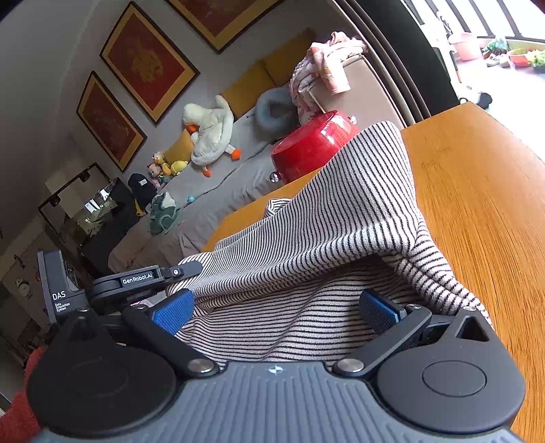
Depth-wise, of point (363, 126) and point (224, 64), the nearer is point (363, 126).
By my estimate, point (310, 32) is 4 ft from the camera.
The camera is separated from point (196, 224) by 5 ft.
